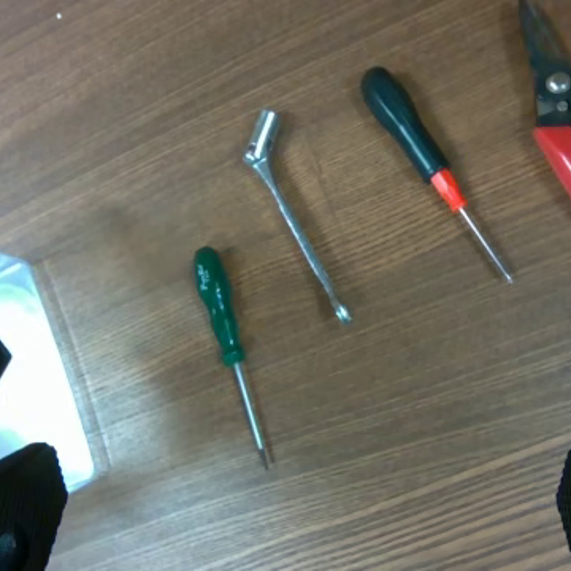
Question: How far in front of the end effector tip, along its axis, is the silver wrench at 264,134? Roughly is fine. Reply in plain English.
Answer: Projected onto the approach axis, the distance from the fingertips to the silver wrench at 264,134 comes to 25 cm.

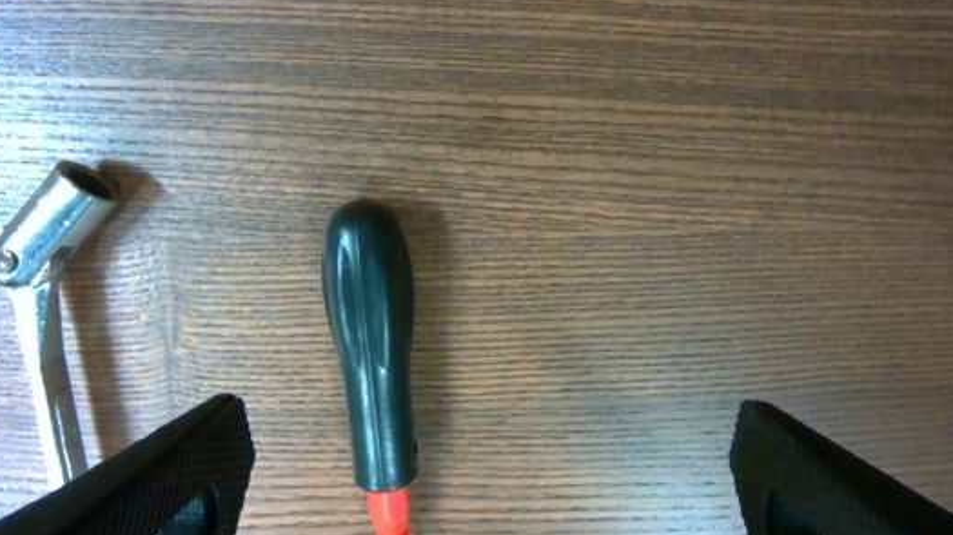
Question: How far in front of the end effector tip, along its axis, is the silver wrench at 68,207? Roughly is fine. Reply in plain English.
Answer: Projected onto the approach axis, the distance from the fingertips to the silver wrench at 68,207 comes to 6 cm.

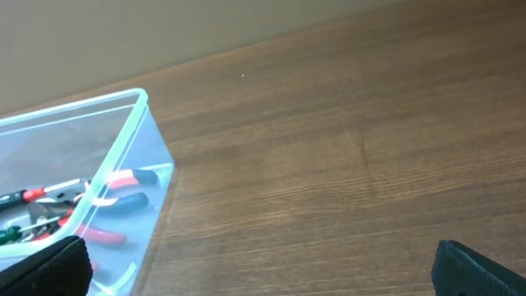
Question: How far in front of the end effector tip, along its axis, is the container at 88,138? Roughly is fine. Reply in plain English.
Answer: Projected onto the approach axis, the distance from the fingertips to the container at 88,138 comes to 28 cm.

